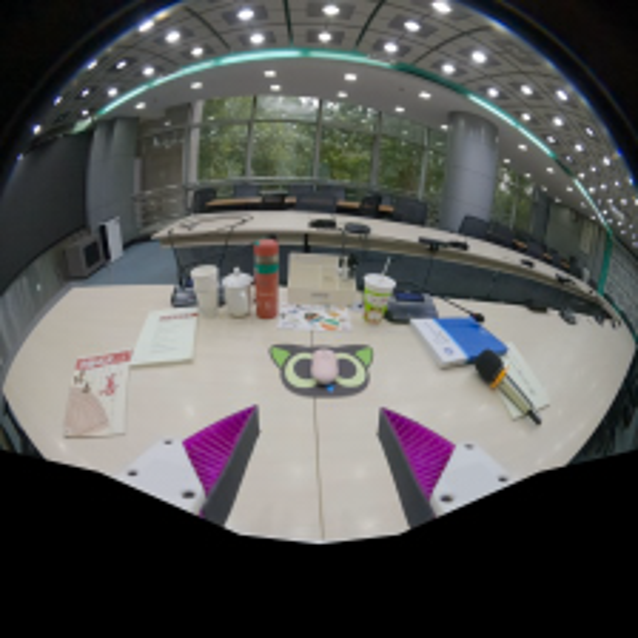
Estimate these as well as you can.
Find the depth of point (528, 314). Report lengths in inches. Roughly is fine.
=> 37 inches
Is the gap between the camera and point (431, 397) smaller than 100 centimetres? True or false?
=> true
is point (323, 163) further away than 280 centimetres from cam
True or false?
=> true
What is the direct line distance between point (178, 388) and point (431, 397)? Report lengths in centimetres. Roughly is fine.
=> 56 centimetres
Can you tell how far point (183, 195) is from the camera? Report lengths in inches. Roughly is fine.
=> 163 inches
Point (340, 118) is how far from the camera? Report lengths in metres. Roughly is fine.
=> 3.98 metres
